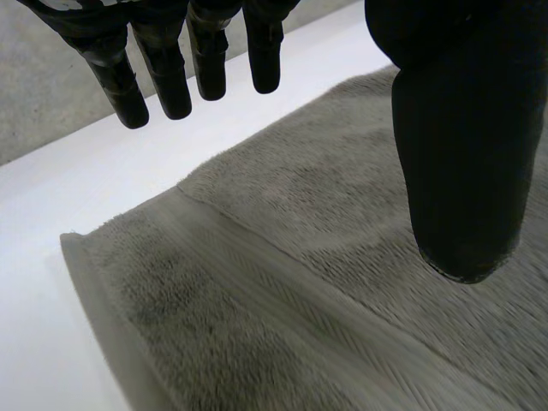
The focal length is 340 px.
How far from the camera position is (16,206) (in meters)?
0.373

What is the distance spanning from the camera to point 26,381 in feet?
0.613

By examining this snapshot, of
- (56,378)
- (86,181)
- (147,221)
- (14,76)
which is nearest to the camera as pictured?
(56,378)

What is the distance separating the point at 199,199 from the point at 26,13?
0.437 metres

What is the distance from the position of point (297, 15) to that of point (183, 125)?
0.485 m

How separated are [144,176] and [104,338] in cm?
19.0

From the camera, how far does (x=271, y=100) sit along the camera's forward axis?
42.1 centimetres

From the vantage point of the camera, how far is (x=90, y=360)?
186mm

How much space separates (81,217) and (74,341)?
0.489ft

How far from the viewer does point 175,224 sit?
25.8cm

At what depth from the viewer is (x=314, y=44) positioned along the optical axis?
590mm

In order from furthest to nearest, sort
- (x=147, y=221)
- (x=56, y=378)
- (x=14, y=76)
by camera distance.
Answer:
1. (x=14, y=76)
2. (x=147, y=221)
3. (x=56, y=378)

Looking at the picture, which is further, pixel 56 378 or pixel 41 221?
pixel 41 221

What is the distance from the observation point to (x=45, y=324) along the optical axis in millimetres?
217

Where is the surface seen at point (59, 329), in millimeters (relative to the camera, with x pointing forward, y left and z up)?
(210, 136, -76)

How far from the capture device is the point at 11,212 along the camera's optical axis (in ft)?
1.195

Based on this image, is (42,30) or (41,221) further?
(42,30)

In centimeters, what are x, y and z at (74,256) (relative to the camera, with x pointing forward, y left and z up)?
(25.9, 15.6, -3.7)

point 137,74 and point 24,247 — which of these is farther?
point 137,74

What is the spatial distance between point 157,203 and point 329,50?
395 millimetres

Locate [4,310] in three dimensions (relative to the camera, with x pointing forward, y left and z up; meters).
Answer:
(0.239, 0.194, -0.073)

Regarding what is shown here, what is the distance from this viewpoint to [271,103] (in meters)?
0.414

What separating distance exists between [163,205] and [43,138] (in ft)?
1.255
